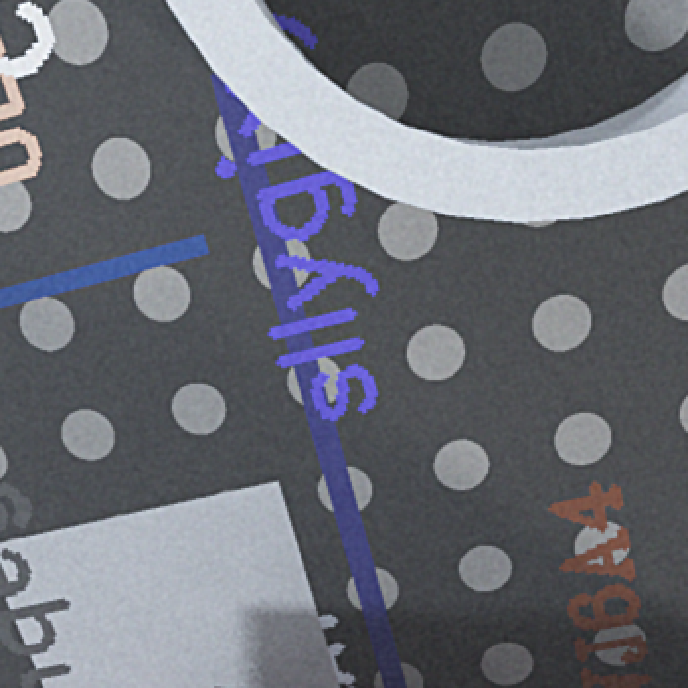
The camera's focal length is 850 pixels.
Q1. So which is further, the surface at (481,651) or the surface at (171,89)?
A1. The surface at (481,651)

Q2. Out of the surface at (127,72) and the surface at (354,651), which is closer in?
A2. The surface at (127,72)

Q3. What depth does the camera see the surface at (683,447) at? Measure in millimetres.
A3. 132mm

